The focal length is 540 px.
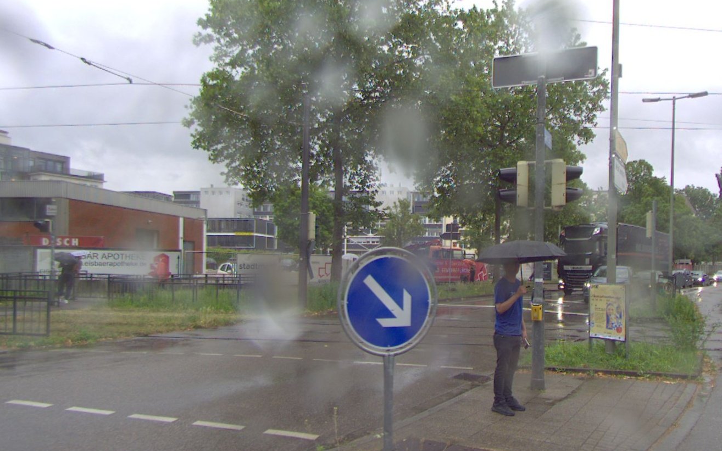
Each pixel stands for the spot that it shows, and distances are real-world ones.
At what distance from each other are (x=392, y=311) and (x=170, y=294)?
16048 mm

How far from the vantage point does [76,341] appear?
10934mm

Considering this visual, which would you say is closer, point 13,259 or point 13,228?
point 13,259

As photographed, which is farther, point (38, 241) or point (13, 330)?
point (38, 241)

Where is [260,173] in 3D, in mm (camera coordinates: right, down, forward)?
(-4666, -2306, 25862)

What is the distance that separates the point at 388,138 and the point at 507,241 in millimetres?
29804

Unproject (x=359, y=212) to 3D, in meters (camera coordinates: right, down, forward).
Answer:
(-0.04, -0.48, 22.27)

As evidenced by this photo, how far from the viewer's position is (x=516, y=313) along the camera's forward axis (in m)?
5.80

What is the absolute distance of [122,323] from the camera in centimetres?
1270

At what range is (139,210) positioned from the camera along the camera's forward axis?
33.6 m

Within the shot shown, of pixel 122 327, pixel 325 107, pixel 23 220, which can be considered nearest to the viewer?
pixel 325 107

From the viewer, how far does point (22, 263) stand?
22.6 metres

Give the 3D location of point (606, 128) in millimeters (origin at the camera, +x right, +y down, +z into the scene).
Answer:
(3932, -1486, 8554)

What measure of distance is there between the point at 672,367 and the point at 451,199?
26.6 meters

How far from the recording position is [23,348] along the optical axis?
1023cm

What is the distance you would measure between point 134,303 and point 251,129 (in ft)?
25.5

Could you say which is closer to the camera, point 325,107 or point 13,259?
point 325,107

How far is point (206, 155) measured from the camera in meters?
24.8

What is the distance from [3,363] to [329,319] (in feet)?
33.3

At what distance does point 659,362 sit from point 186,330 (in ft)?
34.8

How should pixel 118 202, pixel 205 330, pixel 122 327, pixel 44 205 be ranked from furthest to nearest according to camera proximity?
pixel 118 202 → pixel 44 205 → pixel 205 330 → pixel 122 327

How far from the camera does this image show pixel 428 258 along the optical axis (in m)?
3.56

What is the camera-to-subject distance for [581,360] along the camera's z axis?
8.16 meters
